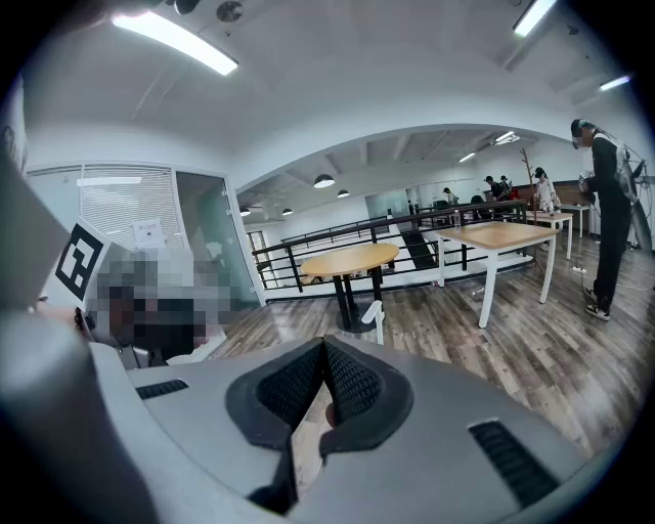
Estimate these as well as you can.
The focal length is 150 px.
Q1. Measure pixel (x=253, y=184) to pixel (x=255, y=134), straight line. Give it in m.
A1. 0.85 m

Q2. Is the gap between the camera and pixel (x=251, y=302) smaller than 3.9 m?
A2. Yep

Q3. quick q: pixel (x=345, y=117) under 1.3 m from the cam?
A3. Nope

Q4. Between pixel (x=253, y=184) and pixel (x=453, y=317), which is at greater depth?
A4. Pixel (x=253, y=184)

